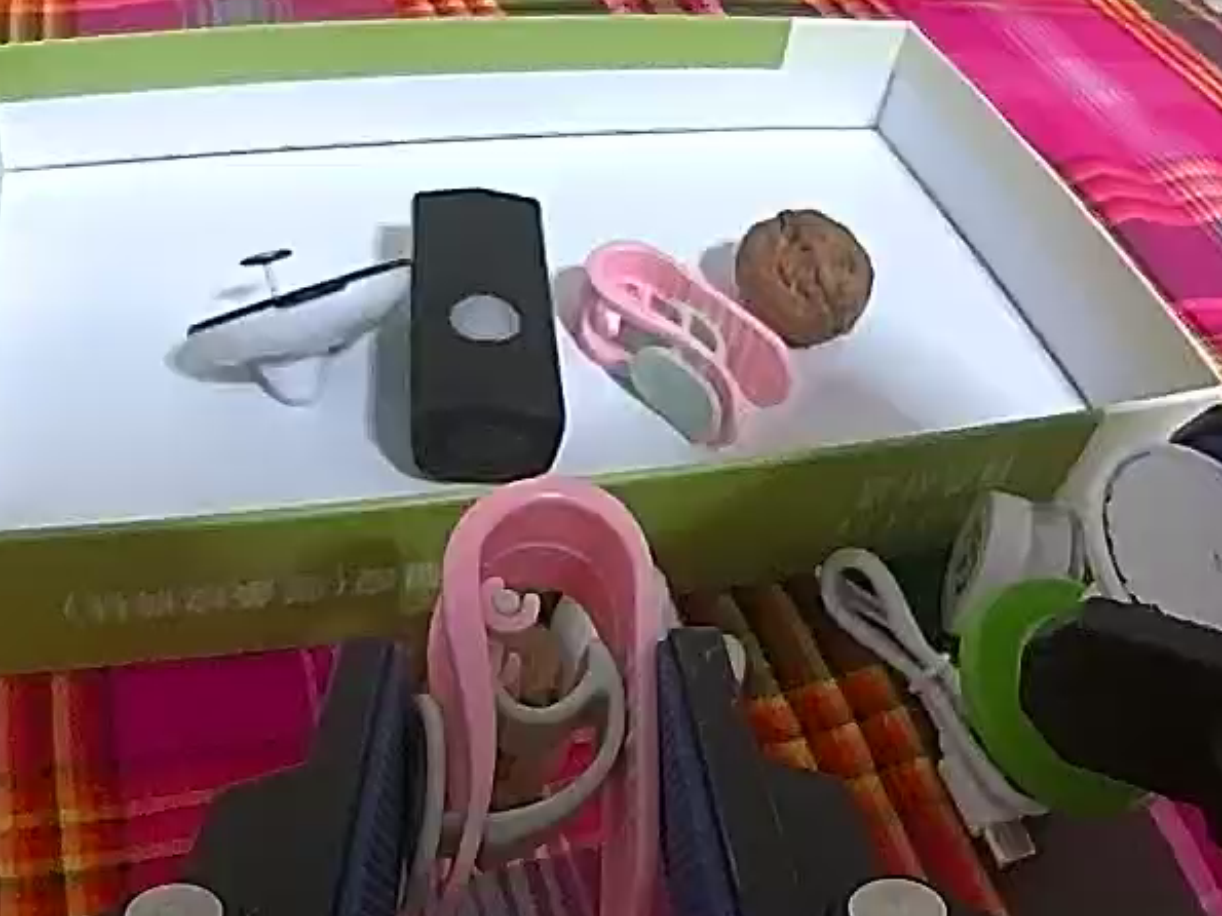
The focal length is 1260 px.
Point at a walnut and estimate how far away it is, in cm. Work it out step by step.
Pixel: (806, 274)
Opposite edges: (755, 226), (853, 324)
Span in the image = √((853 − 755)² + (324 − 226)²) = 139 px
Physical span ≈ 3.0 cm
Depth = focal length × physical span ÷ span in the image = 1260 × 3.0 ÷ 139 = 27.2 cm
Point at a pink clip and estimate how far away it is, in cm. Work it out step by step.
Pixel: (645, 292)
Opposite edges: (583, 271), (770, 406)
Span in the image = √((770 − 583)² + (406 − 271)²) = 231 px
Physical span ≈ 4.7 cm
Depth = focal length × physical span ÷ span in the image = 1260 × 4.7 ÷ 231 = 25.6 cm
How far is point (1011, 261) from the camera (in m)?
0.30
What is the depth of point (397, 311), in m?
0.26
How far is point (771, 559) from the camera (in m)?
0.22
